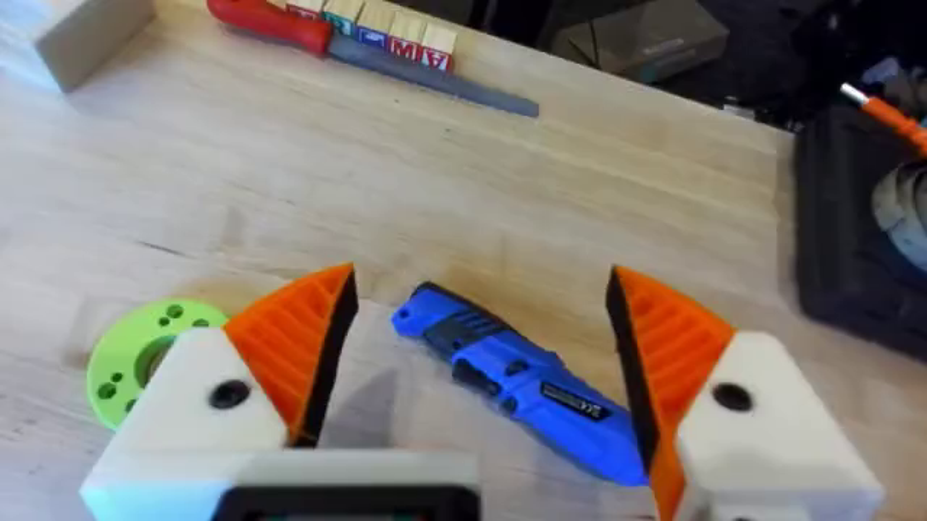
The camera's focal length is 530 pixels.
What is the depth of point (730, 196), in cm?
53.4
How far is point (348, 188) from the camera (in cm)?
43.7
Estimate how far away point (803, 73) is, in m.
2.210
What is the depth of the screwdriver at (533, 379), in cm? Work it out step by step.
Actual span ~ 5.2 cm
Endpoints: (509, 415), (552, 354)
Span in the image = sqrt((552 - 509)**2 + (415 - 354)**2) = 75 px
Depth = focal length * actual span / span in the image = 530 * 5.2 / 75 = 36.7 cm
